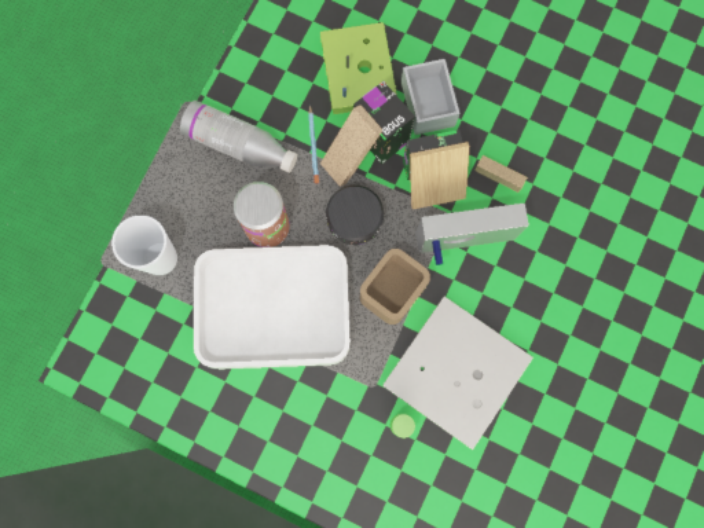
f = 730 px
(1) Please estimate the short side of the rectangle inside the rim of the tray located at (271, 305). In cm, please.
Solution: about 15 cm
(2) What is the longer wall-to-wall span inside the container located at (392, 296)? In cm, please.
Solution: about 7 cm
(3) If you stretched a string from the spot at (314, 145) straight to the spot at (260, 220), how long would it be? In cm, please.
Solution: about 20 cm
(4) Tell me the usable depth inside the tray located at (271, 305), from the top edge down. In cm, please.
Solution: about 4 cm
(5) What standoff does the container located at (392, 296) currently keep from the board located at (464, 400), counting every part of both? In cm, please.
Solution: about 3 cm
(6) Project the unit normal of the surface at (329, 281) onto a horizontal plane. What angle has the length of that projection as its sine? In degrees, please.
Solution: about 0 deg
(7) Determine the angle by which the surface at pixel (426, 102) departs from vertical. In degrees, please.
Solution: about 90 deg
